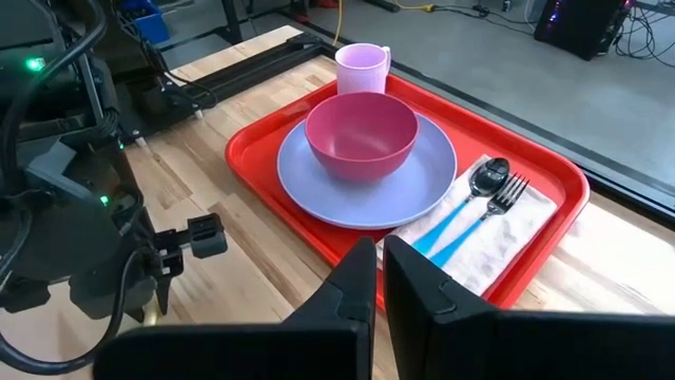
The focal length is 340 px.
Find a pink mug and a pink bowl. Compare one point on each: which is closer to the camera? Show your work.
Pink mug: at (362, 58), depth ≈ 57.9 cm
Pink bowl: at (362, 127), depth ≈ 50.7 cm
Compare the depths: 50.7 < 57.9
Answer: pink bowl
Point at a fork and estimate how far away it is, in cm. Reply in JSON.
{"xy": [504, 198], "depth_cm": 45.4}
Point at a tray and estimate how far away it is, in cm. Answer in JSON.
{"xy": [479, 137], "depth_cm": 55.6}
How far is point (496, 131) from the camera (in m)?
0.54
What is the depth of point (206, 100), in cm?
63.2
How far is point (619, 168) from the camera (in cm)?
172.3
